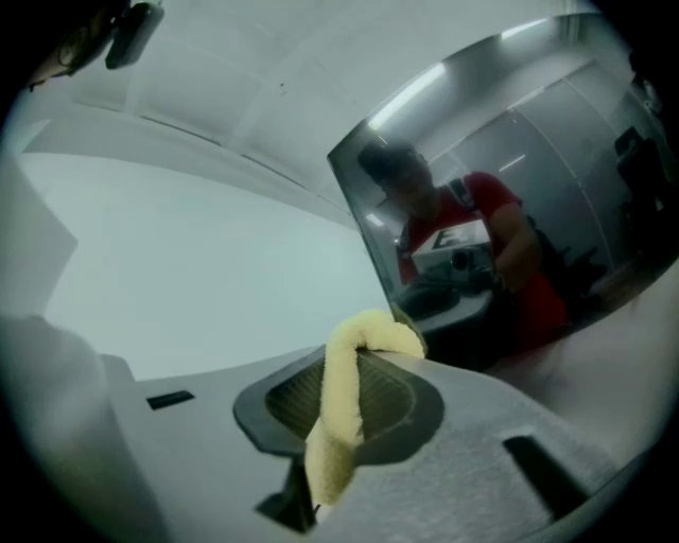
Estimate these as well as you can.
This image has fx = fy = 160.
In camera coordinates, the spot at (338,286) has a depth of 1.97 m.
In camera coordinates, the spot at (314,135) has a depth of 1.98 m.
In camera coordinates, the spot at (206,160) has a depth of 1.45 m.
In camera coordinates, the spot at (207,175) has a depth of 1.42 m.
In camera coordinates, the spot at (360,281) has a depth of 2.43 m.
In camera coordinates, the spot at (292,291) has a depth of 1.41 m.
